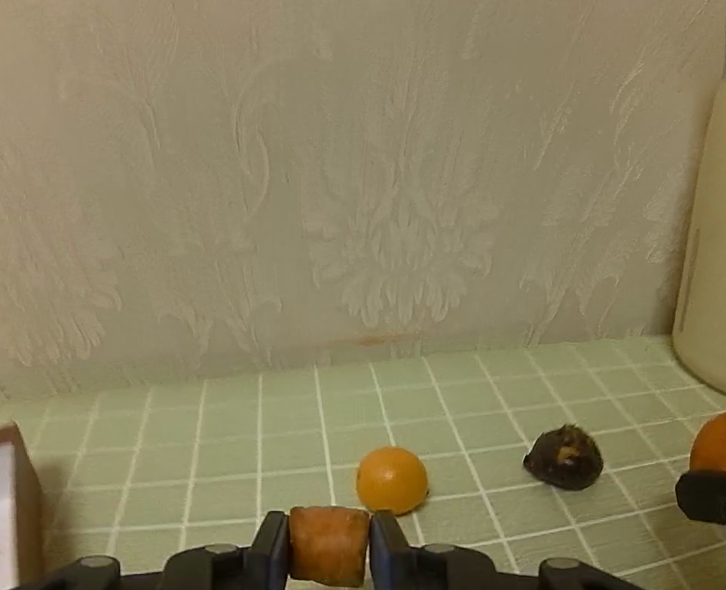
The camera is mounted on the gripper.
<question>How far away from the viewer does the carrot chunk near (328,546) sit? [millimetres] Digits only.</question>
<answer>127</answer>
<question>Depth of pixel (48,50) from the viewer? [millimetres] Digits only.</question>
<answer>310</answer>
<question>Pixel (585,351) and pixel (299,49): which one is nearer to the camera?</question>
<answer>pixel (299,49)</answer>
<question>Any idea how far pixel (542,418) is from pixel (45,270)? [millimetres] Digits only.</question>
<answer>350</answer>
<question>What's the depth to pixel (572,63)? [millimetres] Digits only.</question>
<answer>366</answer>
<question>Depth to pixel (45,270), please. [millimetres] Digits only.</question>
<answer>362</answer>
